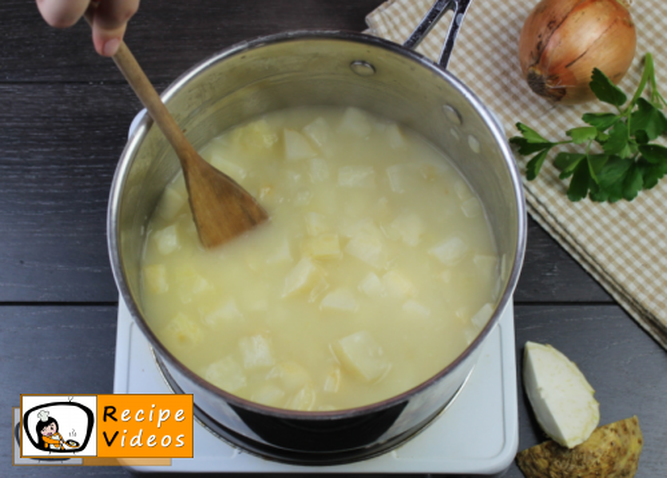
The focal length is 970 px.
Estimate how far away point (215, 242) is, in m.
0.54
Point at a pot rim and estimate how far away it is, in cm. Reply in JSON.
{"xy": [295, 38], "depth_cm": 51.0}
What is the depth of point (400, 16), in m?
0.62
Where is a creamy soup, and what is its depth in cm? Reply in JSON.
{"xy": [326, 265], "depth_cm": 54.4}
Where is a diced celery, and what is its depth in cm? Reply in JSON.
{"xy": [362, 355], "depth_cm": 51.7}
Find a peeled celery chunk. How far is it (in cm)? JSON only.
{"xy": [559, 395], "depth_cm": 55.6}
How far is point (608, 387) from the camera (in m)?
0.58
